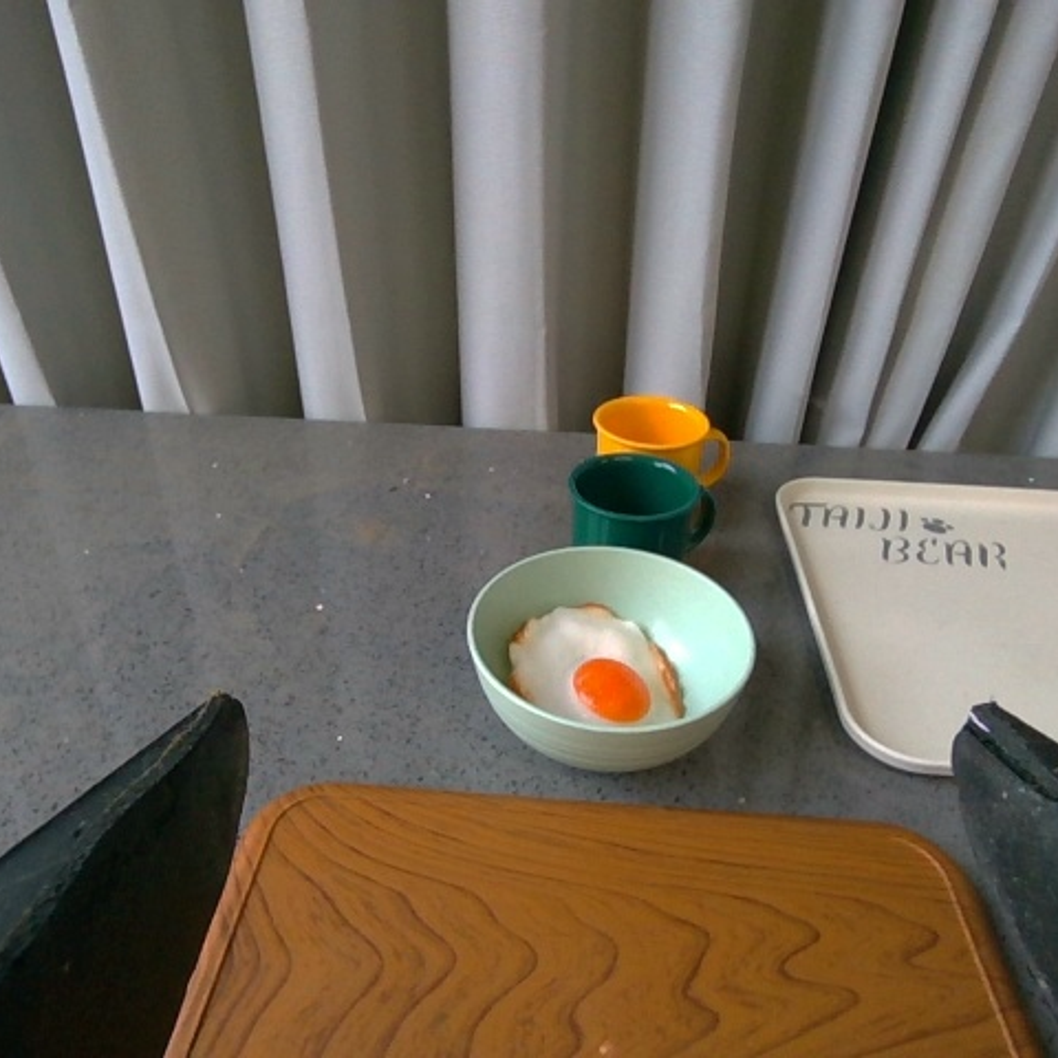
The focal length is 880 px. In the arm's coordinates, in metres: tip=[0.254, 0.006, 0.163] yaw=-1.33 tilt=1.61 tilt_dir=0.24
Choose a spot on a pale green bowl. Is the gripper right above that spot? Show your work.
Pale green bowl: pixel (688, 616)
Spot straight below the gripper: below the image
Offset right in the image ≈ 0.082 m
Offset up in the image ≈ 0.290 m
Image right, in the arm's axes = (cos(yaw), sin(yaw)) = (cos(-1.33), sin(-1.33)) = (0.238, -0.971)
Image up, in the arm's axes = (-sin(yaw), cos(yaw)) = (0.971, 0.238)
Move = offset right × image right + offset up × image up = 0.082 × (0.238, -0.971) + 0.290 × (0.971, 0.238) = (0.301, -0.011) m
Goal = tip + move = (0.254, 0.006) + (0.301, -0.011) = (0.555, -0.005) m
Distance to move = √(0.301² + (-0.011)²) = 0.301 m
Lined up (within 0.02 m)? 0.301 ≥ 0.02, so no
